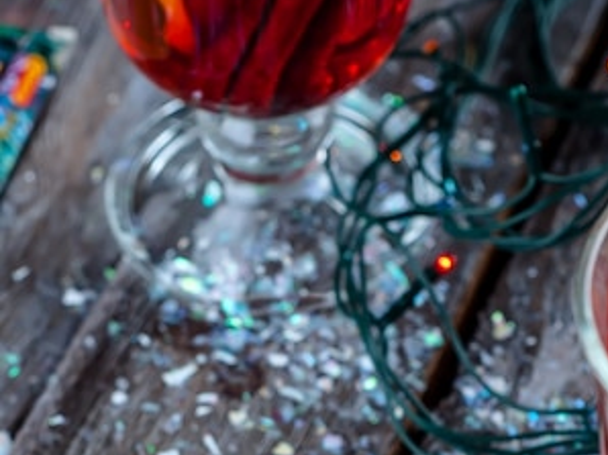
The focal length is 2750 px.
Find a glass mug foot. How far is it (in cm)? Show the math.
Pixel: (235, 207)
Opposite edges: (113, 227), (372, 158)
Size in the image = √((372 - 113)² + (227 - 158)²) = 268 px
Actual size ≈ 6.3 cm
Depth = focal length × actual size / size in the image = 2750 × 6.3 / 268 = 64.6 cm
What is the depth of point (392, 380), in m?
0.613
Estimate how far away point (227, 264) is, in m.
0.638
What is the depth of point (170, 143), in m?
0.659
